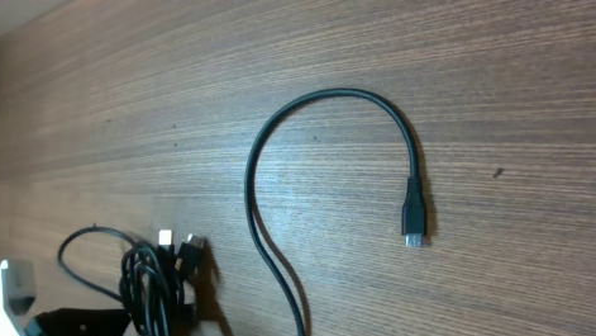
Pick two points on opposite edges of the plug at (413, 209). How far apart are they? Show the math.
True size ~ 4.5 cm
Edge pixels: (413, 176), (413, 246)
Size in the image = 246 - 176 = 70 px
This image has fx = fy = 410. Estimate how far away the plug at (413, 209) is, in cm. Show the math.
Depth = focal length * true size / size in the image = 410 * 4.5 / 70 = 26.4 cm
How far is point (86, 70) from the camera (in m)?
0.561
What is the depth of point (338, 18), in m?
0.318
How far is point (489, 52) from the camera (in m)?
0.250
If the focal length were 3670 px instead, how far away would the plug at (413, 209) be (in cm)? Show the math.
Depth = focal length * true size / size in the image = 3670 * 4.5 / 70 = 235.9 cm
